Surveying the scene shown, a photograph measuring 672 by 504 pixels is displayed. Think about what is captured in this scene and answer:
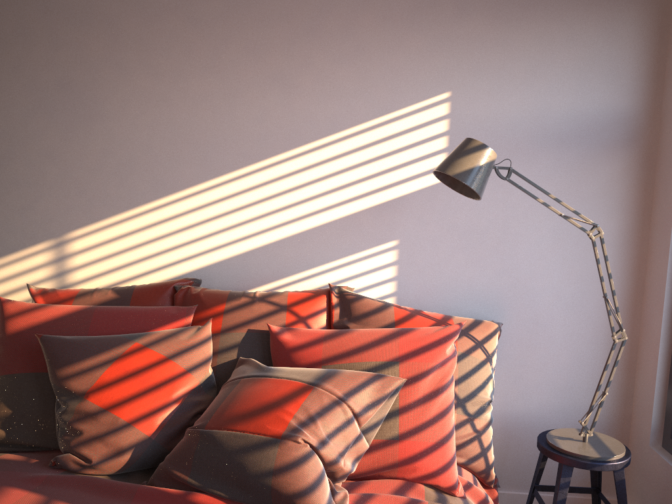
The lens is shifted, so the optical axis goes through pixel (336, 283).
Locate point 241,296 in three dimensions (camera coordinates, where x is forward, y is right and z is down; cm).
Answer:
(241, -39, 5)

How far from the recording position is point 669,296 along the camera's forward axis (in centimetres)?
234

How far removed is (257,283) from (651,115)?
1.84 m

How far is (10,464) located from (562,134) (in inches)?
94.9

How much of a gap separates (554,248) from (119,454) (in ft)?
6.27

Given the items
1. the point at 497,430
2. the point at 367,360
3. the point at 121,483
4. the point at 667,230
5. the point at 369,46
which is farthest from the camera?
the point at 497,430

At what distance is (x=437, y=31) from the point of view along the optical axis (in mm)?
2468

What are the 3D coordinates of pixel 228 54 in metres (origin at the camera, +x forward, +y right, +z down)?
(2.55, -0.47, -1.01)

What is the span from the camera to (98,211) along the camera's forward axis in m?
2.69

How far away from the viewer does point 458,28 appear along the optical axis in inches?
96.8

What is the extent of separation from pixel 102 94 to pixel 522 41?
1856 millimetres

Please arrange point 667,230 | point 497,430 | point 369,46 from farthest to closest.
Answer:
1. point 497,430
2. point 369,46
3. point 667,230

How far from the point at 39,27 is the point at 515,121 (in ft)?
7.06

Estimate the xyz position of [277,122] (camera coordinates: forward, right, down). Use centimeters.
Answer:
(257, -26, -72)

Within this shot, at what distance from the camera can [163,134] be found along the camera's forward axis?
8.60ft

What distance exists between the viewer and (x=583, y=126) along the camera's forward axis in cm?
247

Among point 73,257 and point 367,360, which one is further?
point 73,257

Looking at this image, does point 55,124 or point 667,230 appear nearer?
point 667,230

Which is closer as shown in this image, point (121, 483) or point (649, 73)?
point (121, 483)

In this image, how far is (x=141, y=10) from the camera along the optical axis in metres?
2.56

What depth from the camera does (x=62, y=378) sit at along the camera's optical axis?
1.94 metres

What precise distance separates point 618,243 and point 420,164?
3.02 feet

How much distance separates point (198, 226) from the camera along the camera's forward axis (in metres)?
2.66
